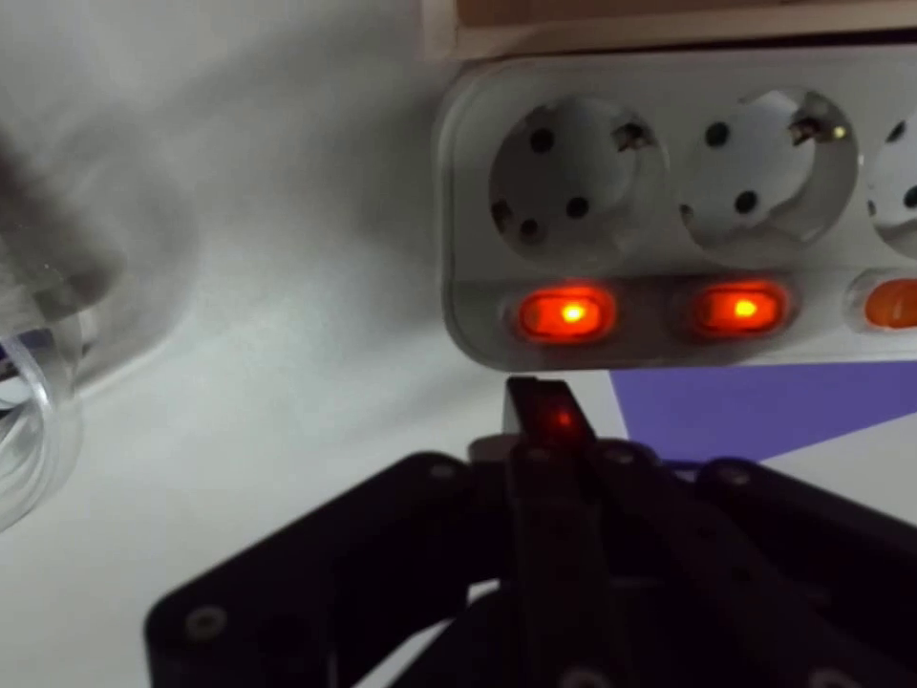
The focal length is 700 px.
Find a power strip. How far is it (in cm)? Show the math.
Pixel: (671, 263)
Opposite edges: (727, 50), (737, 364)
Apparent span = √((737 - 727)² + (364 - 50)²) = 314 px
True span ≈ 7.2 cm
Depth = focal length · true span / apparent span = 700 · 7.2 / 314 = 16.1 cm
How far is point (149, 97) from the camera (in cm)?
18.7
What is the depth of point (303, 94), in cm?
18.7
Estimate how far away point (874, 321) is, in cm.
16.8
